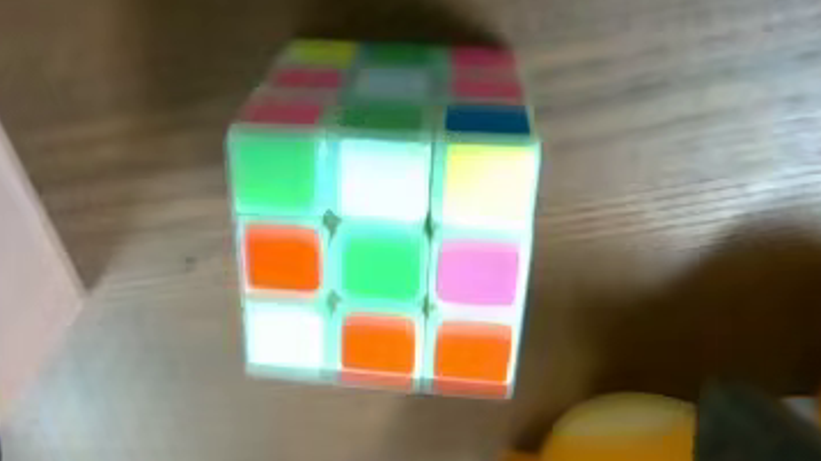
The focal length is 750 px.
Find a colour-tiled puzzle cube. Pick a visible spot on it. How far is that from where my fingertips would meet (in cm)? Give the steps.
Where the fingertips would meet: at (324, 421), depth ≈ 9.5 cm
Colour-tiled puzzle cube: at (381, 138), depth ≈ 13.4 cm
Forward = object depth - fingertip depth = 13.4 - 9.5 = 3.9 cm
Right of the fingertips ≈ 1.0 cm
Down from the fingertips ≈ -3.7 cm
Total distance = √(forward² + right² + down²) = √(3.9² + 1.0² + (-3.7)²) = 5.5 cm
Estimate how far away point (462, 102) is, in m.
0.147
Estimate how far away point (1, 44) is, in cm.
19.8
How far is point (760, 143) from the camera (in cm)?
18.0
